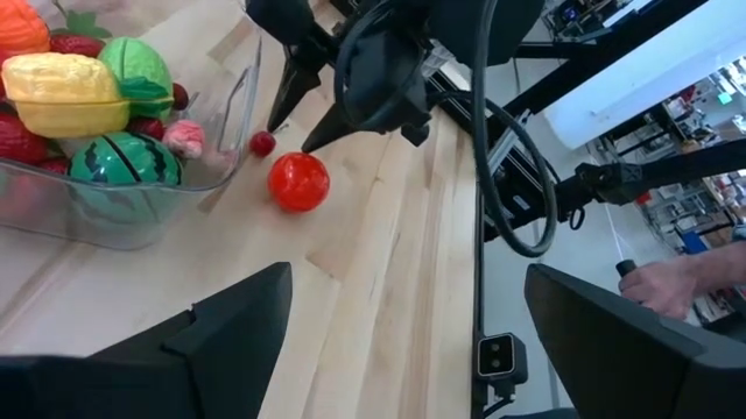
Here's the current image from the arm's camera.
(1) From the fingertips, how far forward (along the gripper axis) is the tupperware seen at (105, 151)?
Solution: 10.9cm
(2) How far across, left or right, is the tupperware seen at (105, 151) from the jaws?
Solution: 16.1cm left
